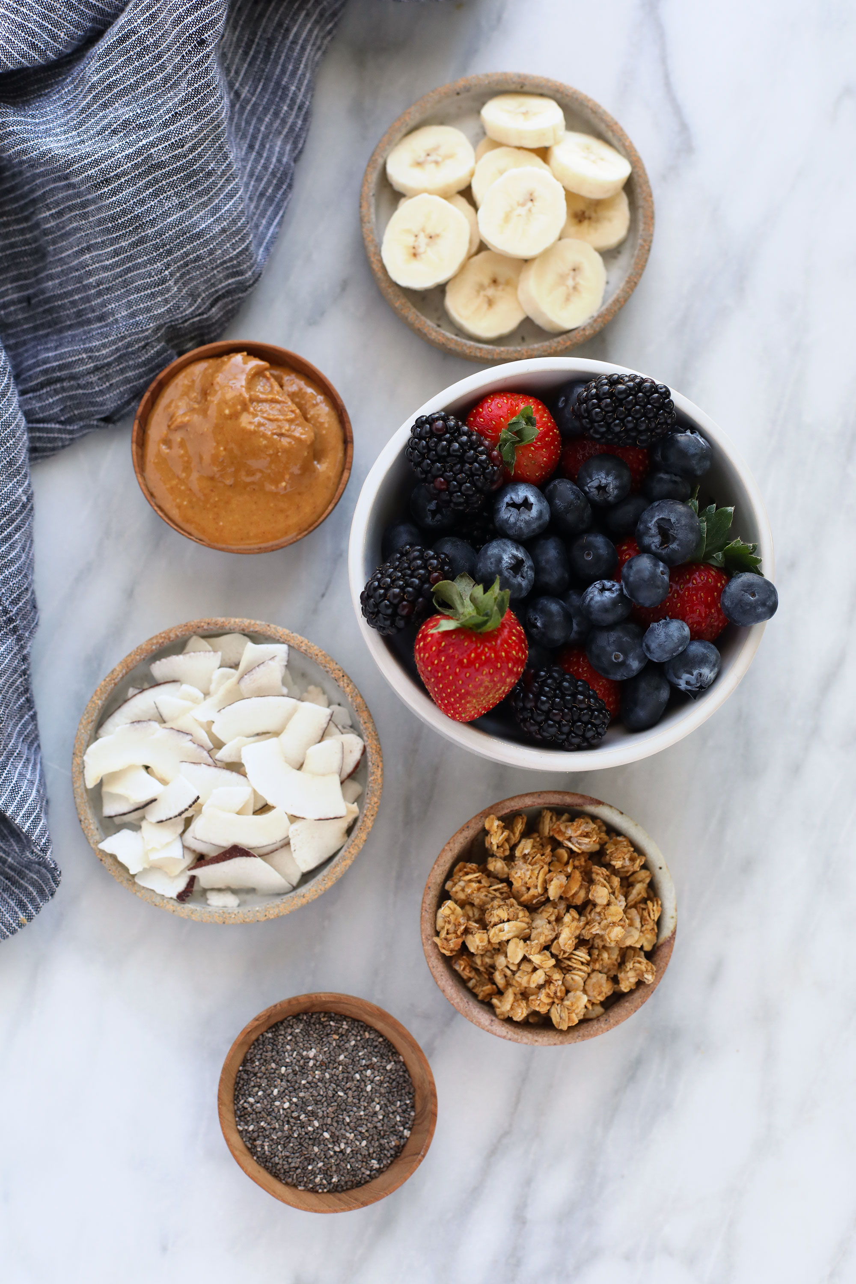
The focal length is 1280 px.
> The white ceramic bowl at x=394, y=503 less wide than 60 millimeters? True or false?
false
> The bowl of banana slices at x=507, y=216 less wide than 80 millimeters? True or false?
false
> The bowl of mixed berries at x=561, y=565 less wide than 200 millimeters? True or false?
true
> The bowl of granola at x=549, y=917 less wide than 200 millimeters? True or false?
true
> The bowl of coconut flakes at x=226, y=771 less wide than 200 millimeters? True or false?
true
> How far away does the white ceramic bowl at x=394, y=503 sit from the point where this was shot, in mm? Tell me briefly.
Somewhere near 435 millimeters.
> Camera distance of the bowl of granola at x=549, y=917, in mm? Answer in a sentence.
I'd say 452 millimeters.
